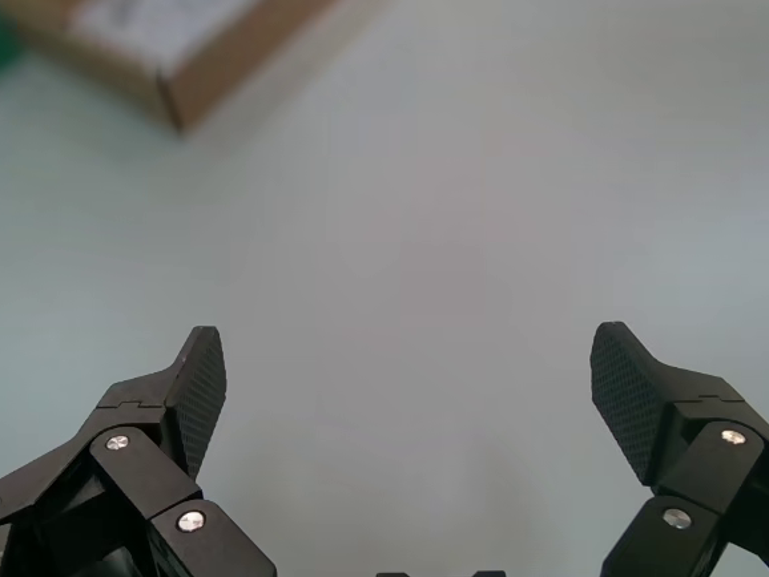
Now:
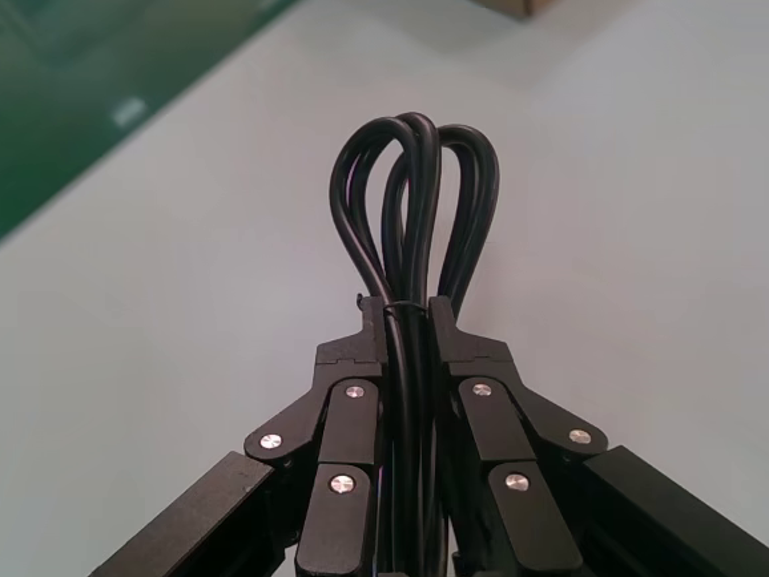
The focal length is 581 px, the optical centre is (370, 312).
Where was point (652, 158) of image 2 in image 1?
[298, 273]
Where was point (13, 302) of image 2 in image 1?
out of view
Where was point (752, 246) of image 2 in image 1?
[361, 343]
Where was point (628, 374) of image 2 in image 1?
[277, 452]
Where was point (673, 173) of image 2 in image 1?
[312, 285]
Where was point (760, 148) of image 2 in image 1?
[368, 265]
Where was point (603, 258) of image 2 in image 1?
[261, 359]
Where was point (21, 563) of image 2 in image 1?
out of view
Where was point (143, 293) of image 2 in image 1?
out of view
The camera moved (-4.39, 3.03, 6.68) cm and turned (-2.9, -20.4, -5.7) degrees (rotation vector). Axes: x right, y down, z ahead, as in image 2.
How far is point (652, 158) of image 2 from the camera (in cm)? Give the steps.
Match in image 1: (298, 273)
Lens distortion: small
Corrected for the turn = (298, 273) rotated by (2.9, 20.4, 5.7) degrees = (514, 245)
Shift in x = 514 - 652 = -138 px
Pixels from centre = 514 - 370 = 144 px
Depth = (focal length * move right - pixels from centre * move ahead) / shift = (581 * (-4.39) - 144 * 6.68) / (-138) = (-2550.59 - 961.92) / (-138) = -3512.51 / (-138) = 25.5 cm
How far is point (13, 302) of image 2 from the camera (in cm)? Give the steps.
Match in image 1: out of view, so can't triangulate
Depth by eye ~ 34.8 cm
